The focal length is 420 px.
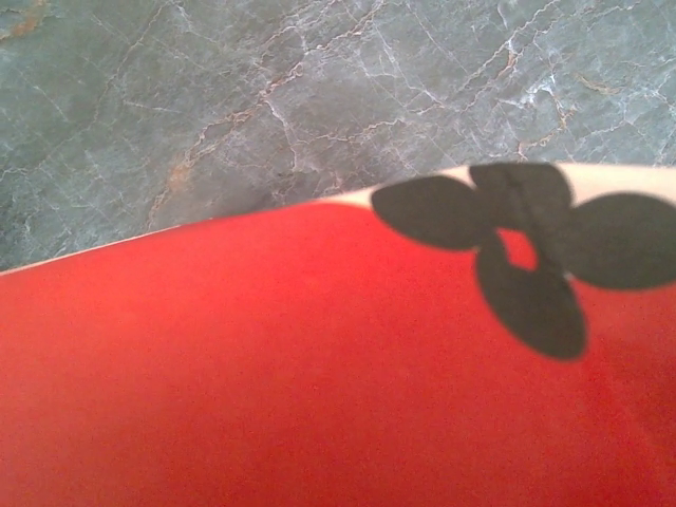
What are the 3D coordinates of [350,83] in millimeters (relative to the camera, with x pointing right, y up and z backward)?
(9, 92, -224)

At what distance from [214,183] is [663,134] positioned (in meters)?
0.27

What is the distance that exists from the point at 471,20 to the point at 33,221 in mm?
258

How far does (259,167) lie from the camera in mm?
224

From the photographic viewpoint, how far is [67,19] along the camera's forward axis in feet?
0.67

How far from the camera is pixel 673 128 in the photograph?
251 millimetres

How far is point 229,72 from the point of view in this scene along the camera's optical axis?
21.5cm

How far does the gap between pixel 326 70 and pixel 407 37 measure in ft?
0.16

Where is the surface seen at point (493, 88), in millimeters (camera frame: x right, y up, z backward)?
(91, 94, -234)

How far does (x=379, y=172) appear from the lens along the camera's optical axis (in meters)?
0.23

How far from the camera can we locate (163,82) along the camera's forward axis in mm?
212

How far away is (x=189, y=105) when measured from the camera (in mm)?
215

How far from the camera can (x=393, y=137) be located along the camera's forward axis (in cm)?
23.0

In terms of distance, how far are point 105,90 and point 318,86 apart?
4.29 inches

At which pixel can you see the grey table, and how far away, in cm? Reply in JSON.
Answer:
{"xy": [265, 95], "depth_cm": 21.9}
